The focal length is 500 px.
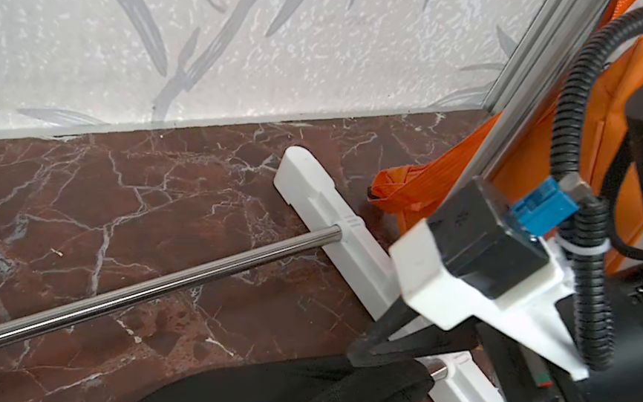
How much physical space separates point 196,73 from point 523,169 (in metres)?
0.400

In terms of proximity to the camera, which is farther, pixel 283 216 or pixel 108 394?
pixel 283 216

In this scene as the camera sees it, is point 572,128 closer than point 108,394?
Yes

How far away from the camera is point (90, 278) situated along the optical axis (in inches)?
16.22

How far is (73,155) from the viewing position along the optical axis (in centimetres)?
50.9

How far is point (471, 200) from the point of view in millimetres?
194

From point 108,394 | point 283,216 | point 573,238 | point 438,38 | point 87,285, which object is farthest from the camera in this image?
point 438,38

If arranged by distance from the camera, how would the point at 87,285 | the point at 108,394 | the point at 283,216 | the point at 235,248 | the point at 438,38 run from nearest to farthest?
the point at 108,394 → the point at 87,285 → the point at 235,248 → the point at 283,216 → the point at 438,38

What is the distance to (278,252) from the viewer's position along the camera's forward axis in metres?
0.465

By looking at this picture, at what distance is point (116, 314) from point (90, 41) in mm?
290

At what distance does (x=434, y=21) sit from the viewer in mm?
788

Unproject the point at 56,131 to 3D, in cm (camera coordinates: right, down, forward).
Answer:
(-30.7, -7.4, 55.0)

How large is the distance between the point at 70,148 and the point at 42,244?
0.132 meters

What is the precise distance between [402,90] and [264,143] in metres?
0.295

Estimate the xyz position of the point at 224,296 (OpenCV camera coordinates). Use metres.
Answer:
(-0.092, 0.085, 0.451)

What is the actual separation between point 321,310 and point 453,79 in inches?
21.18

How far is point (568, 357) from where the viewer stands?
22.3 cm

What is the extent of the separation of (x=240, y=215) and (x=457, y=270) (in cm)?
37.8

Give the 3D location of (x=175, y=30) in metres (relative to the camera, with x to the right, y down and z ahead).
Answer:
(-0.169, -0.178, 0.574)

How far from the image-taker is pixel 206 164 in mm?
573

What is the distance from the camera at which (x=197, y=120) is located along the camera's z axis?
2.163 ft

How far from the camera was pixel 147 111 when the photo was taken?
61.4 centimetres

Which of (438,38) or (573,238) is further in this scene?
(438,38)
